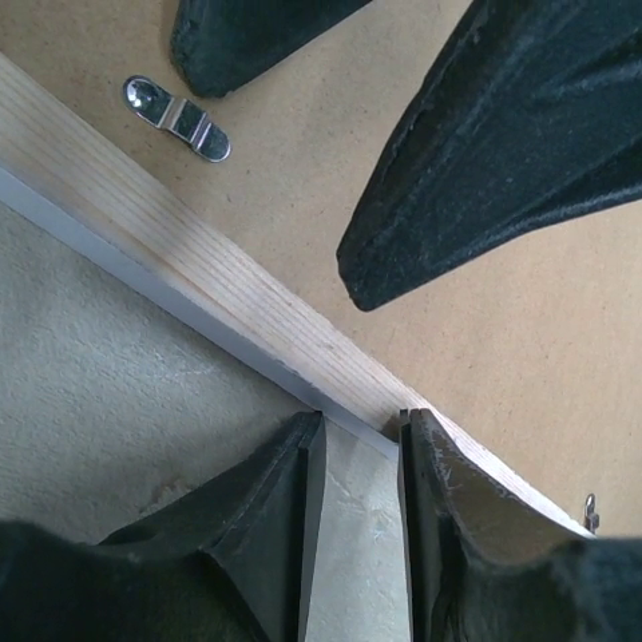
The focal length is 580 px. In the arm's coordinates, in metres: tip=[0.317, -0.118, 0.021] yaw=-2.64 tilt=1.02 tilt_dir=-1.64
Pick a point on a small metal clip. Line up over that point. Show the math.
Small metal clip: at (170, 113)
Where the gripper would land: (363, 423)
Error right in the picture ≈ -0.051 m
Error up in the picture ≈ 0.068 m
Picture right, in the arm's axes = (cos(yaw), sin(yaw)) = (cos(-2.64), sin(-2.64)) = (-0.877, -0.481)
Picture up, in the arm's axes = (-sin(yaw), cos(yaw)) = (0.481, -0.877)
Move = error right * picture right + error up * picture up = -0.051 * (-0.877, -0.481) + 0.068 * (0.481, -0.877) = (0.077, -0.035) m
Target = tip + move = (0.317, -0.118) + (0.077, -0.035) = (0.394, -0.153) m
Distance to move = sqrt(0.077^2 + (-0.035)^2) = 0.085 m
Lined up before the move (within 0.02 m)? 0.085 >= 0.02, so no
